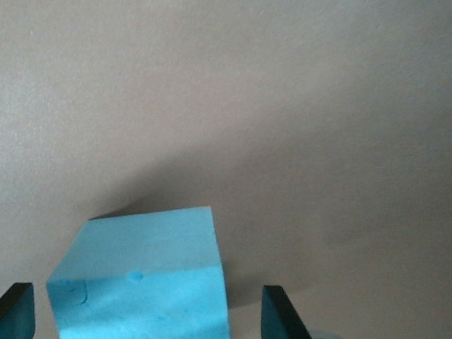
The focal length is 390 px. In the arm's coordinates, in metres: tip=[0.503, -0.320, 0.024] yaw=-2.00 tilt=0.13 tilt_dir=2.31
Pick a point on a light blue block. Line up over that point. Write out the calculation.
Light blue block: at (137, 291)
Going straight down, the gripper lands at: (148, 304)
Offset right in the picture ~ 0.000 m
Offset up in the picture ~ 0.026 m
Picture right, in the arm's axes = (cos(yaw), sin(yaw)) = (cos(-2.00), sin(-2.00)) = (-0.416, -0.909)
Picture up, in the arm's axes = (-sin(yaw), cos(yaw)) = (0.909, -0.416)
Move = offset right * picture right + offset up * picture up = 0.000 * (-0.416, -0.909) + 0.026 * (0.909, -0.416) = (0.024, -0.011) m
Goal = tip + move = (0.503, -0.320) + (0.024, -0.011) = (0.527, -0.331) m
Distance to move = sqrt(0.024**2 + (-0.011)**2) = 0.026 m
Already lined up (within 0.02 m)? 0.026 >= 0.02, so no
